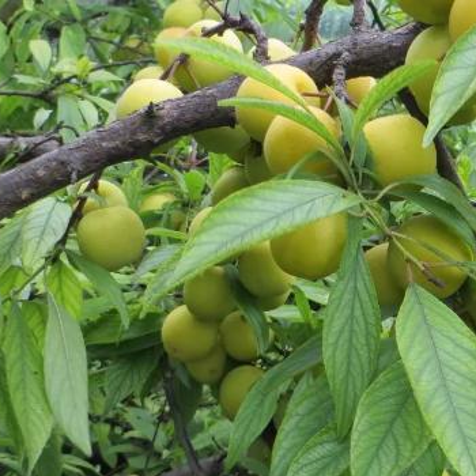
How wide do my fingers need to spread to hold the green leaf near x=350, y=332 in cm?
2.5 cm
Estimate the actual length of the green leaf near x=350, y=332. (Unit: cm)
9.9 cm
